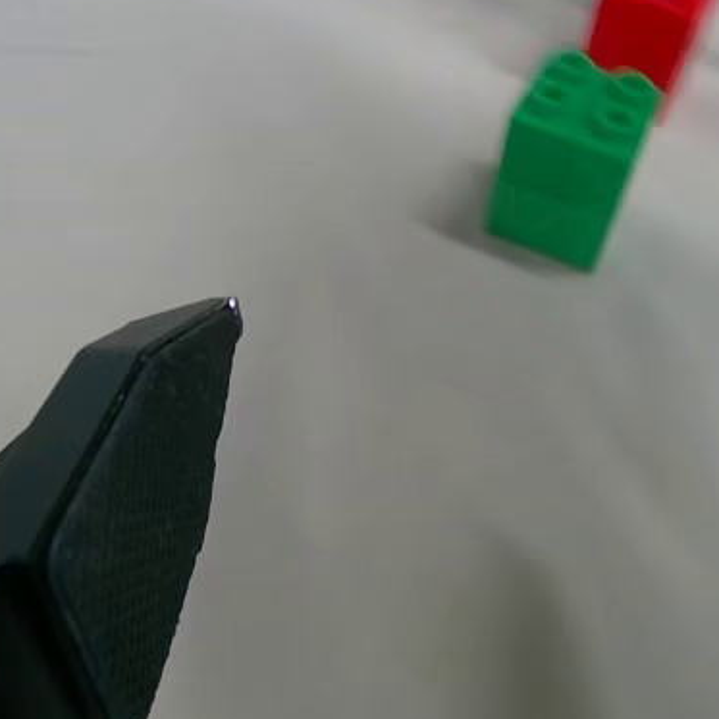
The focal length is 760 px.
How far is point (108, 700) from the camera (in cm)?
6.3
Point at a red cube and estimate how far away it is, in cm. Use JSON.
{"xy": [658, 0], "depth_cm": 20.7}
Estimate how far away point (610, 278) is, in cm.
19.8
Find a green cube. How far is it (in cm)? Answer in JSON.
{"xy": [577, 135], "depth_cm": 17.1}
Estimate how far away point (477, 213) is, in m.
0.206
